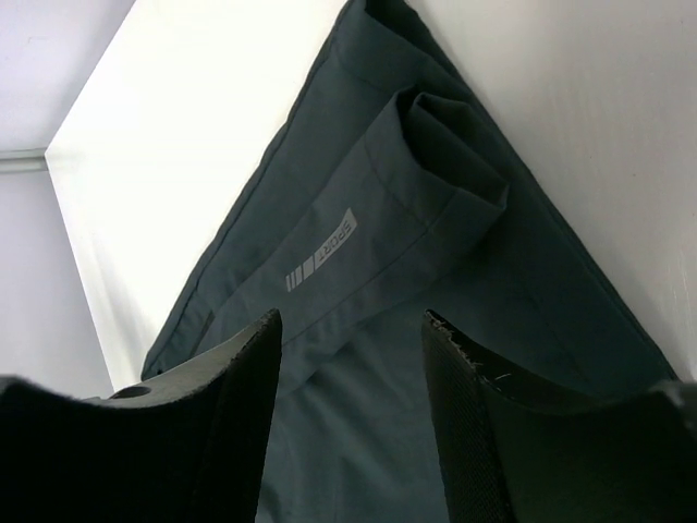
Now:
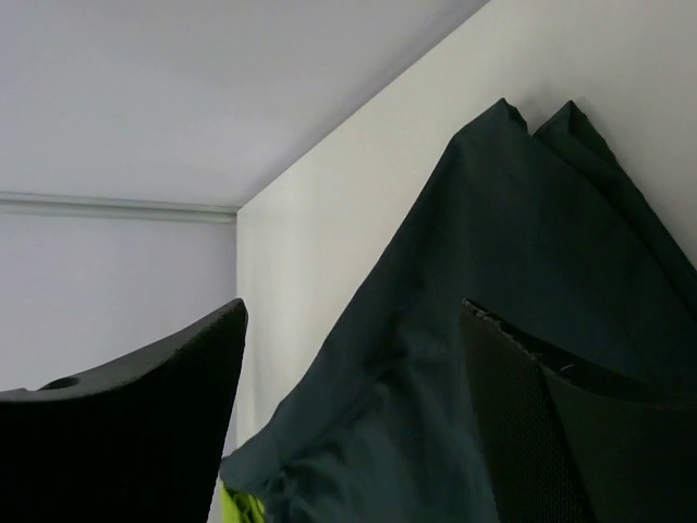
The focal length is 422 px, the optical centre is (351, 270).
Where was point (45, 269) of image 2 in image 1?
out of view
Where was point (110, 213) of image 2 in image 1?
out of view
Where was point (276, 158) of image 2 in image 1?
[68, 71]
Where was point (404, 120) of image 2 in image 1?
out of view
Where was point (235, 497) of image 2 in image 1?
hidden
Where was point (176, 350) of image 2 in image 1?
on the gripper
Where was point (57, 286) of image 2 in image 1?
out of view
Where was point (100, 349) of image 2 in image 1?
out of view
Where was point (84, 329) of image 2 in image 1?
out of view
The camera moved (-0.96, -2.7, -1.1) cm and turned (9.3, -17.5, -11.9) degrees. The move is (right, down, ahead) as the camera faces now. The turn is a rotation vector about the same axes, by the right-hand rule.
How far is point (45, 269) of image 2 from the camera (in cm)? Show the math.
Same point in image 1: out of view, so can't triangulate
Estimated depth ~ 68.6 cm
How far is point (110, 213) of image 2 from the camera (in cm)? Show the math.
Same point in image 1: out of view, so can't triangulate
Estimated depth ~ 71.7 cm
